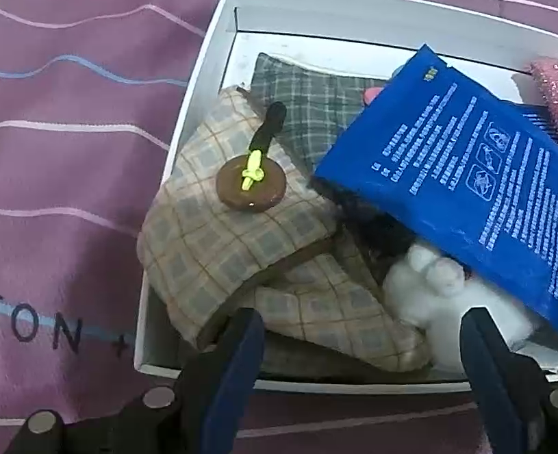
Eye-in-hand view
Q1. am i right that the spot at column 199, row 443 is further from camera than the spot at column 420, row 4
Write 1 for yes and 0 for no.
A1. 0

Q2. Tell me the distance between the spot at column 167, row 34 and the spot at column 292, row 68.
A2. around 7.8 cm

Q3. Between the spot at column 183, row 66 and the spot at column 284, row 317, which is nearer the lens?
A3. the spot at column 284, row 317

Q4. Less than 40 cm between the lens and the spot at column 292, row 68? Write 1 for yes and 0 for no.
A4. 1

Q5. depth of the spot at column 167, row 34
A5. around 20.0 cm

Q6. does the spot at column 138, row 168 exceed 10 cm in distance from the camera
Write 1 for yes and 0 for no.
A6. 1

